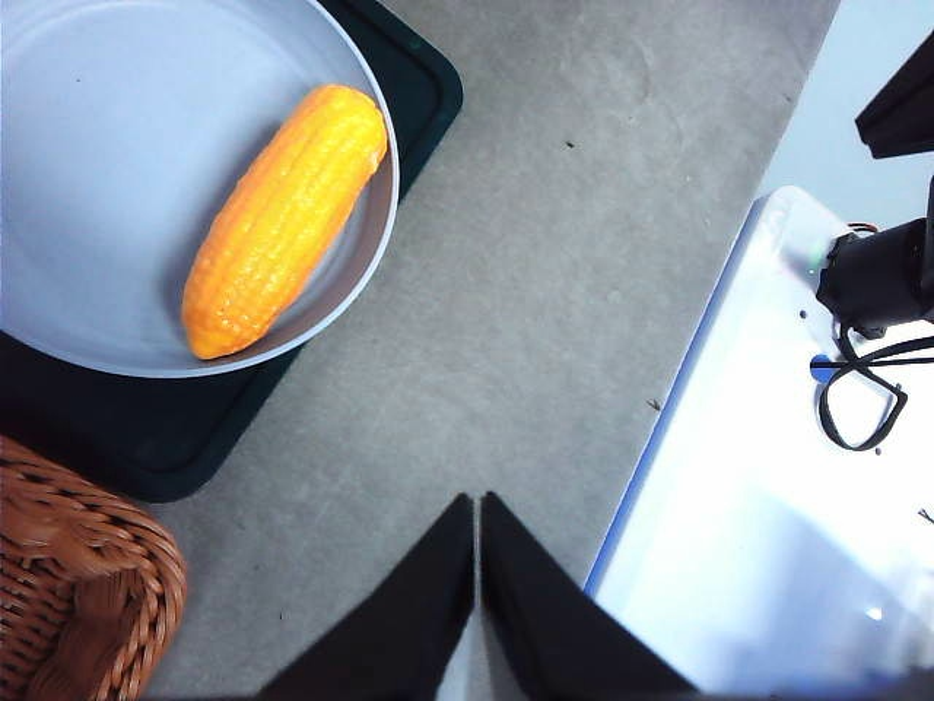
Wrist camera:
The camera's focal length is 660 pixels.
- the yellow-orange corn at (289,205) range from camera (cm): 28
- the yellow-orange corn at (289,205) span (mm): 139
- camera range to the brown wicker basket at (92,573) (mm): 251
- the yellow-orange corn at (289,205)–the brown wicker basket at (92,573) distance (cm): 16
